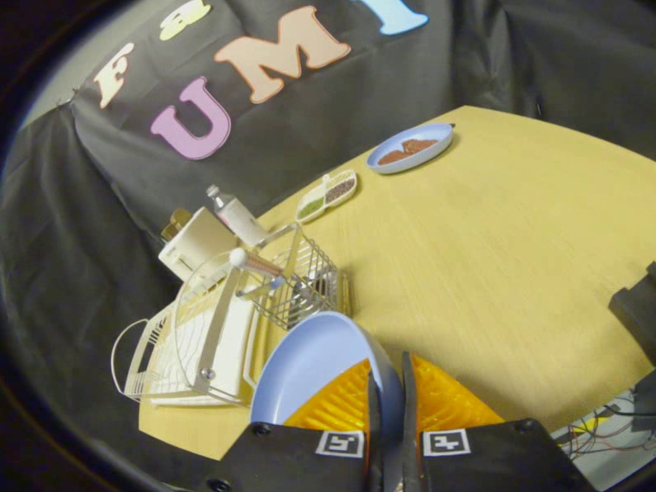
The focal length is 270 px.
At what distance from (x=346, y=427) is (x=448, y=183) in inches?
15.55

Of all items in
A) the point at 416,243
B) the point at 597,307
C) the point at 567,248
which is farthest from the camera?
the point at 416,243

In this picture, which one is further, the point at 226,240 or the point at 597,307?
the point at 226,240

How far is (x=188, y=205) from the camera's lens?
97.4 centimetres

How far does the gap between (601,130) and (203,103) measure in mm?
1304

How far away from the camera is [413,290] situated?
0.874ft

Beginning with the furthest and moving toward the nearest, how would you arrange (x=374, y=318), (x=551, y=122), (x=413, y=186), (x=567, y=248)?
(x=551, y=122), (x=413, y=186), (x=374, y=318), (x=567, y=248)

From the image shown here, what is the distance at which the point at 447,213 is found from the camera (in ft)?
1.065

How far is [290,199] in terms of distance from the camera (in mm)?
797

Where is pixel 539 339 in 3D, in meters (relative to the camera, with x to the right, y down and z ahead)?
(0.154, 0.083, 0.146)

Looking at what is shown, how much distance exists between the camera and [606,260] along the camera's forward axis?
0.456 ft

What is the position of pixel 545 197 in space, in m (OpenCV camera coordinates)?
(0.246, -0.069, 0.235)

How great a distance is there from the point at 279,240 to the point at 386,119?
0.527 metres

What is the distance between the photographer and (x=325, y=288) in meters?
0.317

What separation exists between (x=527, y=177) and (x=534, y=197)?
5.5cm

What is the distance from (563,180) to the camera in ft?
0.759

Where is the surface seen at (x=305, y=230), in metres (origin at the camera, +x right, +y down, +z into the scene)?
(-0.046, -0.035, 0.547)

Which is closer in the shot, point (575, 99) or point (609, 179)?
point (609, 179)

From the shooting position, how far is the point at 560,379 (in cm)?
11.2

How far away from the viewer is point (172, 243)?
1.954 feet

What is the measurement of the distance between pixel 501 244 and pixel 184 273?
68.5cm

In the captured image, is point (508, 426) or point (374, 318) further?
point (374, 318)

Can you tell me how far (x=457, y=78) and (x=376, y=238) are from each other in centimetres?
67.1
